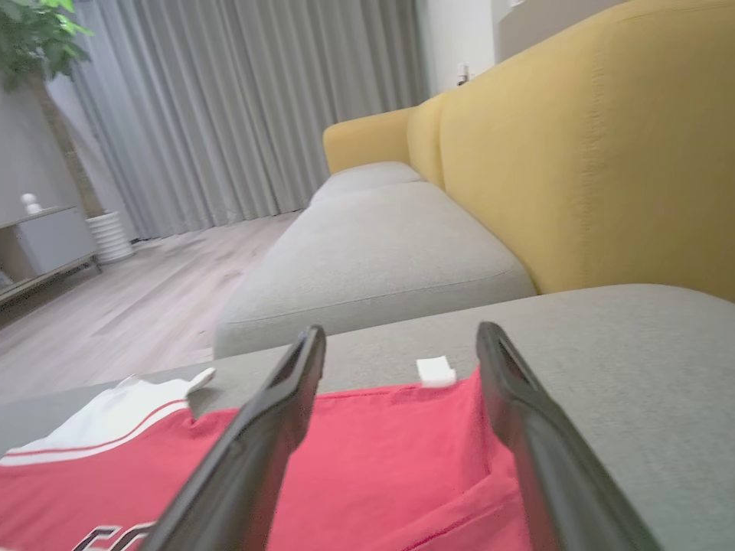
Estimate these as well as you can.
Let me know the depth of the green plant at (x=13, y=39). Use m. 2.42 meters
between the surface at (x=410, y=206) and the surface at (x=86, y=152) which is further from camera The surface at (x=86, y=152)
camera to the surface at (x=128, y=485) longer than camera to the surface at (x=631, y=65)? (Y/N) N
Is the separation between the surface at (x=318, y=502) and the camera under 0.5 meters? (Y/N) Y
How far does the surface at (x=6, y=168) lie from the point of view of this shot (m)? 2.60 meters
In three-dimensional space, how far apart are the surface at (x=631, y=65) and the green plant at (x=13, y=39) (m)? 3.37 meters
